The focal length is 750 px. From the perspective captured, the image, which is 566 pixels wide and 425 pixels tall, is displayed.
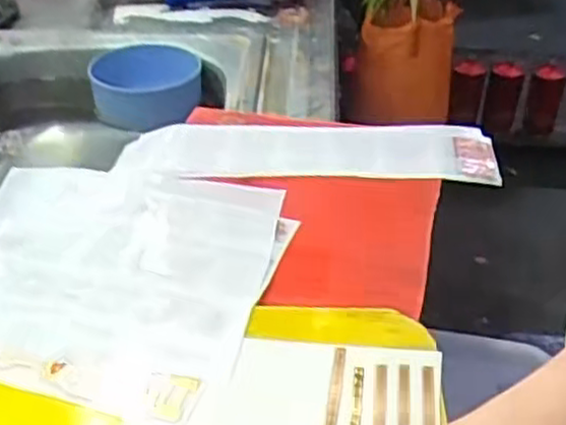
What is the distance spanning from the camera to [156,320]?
1.410ft

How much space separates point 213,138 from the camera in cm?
60.9

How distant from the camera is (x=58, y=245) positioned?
19.78 inches

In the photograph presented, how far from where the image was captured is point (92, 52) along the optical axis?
80.9cm

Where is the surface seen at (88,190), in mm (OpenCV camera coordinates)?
(-144, -16, 562)

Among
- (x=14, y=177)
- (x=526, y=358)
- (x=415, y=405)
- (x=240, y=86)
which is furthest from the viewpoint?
(x=526, y=358)

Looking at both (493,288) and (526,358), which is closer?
(526,358)

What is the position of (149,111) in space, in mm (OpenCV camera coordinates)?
(-133, -101, 755)

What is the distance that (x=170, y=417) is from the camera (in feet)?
1.252

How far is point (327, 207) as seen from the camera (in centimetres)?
53.4

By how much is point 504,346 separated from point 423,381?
0.684 m

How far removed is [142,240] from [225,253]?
5.5 centimetres

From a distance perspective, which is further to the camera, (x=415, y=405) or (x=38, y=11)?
(x=38, y=11)

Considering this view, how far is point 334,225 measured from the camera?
1.700ft

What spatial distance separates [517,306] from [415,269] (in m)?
1.236

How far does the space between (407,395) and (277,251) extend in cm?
13.9

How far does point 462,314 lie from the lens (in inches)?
61.30

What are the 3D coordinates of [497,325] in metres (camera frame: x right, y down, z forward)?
(0.443, 0.234, 1.530)

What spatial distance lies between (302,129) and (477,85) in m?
1.523

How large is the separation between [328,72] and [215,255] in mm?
326

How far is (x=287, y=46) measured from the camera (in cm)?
80.7

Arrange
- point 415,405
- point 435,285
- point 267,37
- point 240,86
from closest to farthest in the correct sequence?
point 415,405
point 240,86
point 267,37
point 435,285

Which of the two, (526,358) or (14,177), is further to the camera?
(526,358)
